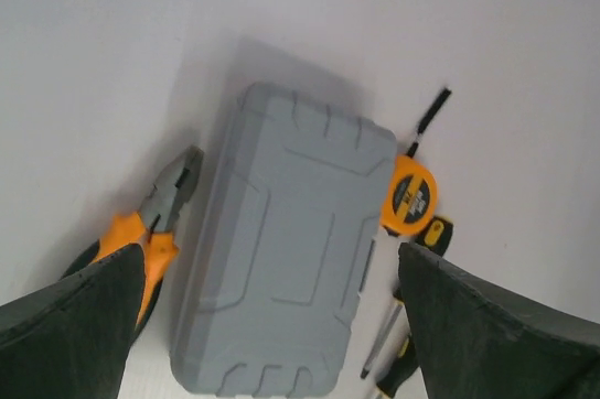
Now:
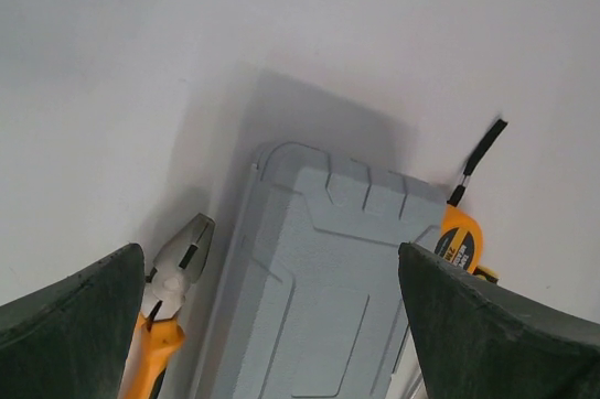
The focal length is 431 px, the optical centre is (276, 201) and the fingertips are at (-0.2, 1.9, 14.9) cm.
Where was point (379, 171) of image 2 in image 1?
[337, 108]
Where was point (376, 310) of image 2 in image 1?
[341, 228]
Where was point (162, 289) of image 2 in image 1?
[161, 205]
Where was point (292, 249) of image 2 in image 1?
[266, 164]
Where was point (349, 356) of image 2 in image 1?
[319, 268]
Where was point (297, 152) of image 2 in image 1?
[268, 85]
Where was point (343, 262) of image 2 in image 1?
[310, 181]
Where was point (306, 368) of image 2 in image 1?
[282, 274]
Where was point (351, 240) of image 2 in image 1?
[316, 162]
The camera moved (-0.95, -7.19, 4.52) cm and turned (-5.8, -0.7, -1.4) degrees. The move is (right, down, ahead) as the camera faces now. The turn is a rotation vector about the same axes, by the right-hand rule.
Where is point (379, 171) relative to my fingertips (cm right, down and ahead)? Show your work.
Match in image 1: (337, 108)
Lens distortion: small
With the camera's turn undone = (337, 108) rotated by (5.8, 0.7, 1.4) degrees = (347, 63)
Disparity in y = 63 - 171 = -108 px
Pixels from centre = 63 - 201 = -138 px
Depth = (focal length * move down - pixels from centre * move ahead) / disparity = (431 * (-7.19) - (-138) * 4.52) / (-108) = (-3098.89 - (-623.76)) / (-108) = -2475.13 / (-108) = 22.9 cm
Right of the camera = (x - centre x) * depth / focal length = (379 - 276) * 22.9 / 431 = 5.5 cm
Down from the camera = (y - centre y) * depth / focal length = (171 - 201) * 22.9 / 431 = -1.6 cm
Offset = (right, down, depth) - fingertips = (5.5, -1.6, 22.9) - (-0.2, 1.9, 14.9) = (5.7, -3.5, 8.0) cm
Between the fingers? no
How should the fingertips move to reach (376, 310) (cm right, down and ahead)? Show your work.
Match in image 1: (341, 228)
Lens distortion: small
With the camera's turn undone = (341, 228) rotated by (5.8, 0.7, 1.4) degrees = (346, 186)
Disparity in y = 186 - 310 = -124 px
Pixels from centre = 186 - 201 = -15 px
Depth = (focal length * move down - pixels from centre * move ahead) / disparity = (431 * (-7.19) - (-15) * 4.52) / (-124) = (-3098.89 - (-67.8)) / (-124) = -3031.09 / (-124) = 24.4 cm
Right of the camera = (x - centre x) * depth / focal length = (376 - 276) * 24.4 / 431 = 5.7 cm
Down from the camera = (y - centre y) * depth / focal length = (310 - 201) * 24.4 / 431 = 6.2 cm
Offset = (right, down, depth) - fingertips = (5.7, 6.2, 24.4) - (-0.2, 1.9, 14.9) = (5.9, 4.3, 9.5) cm
Between the fingers? no
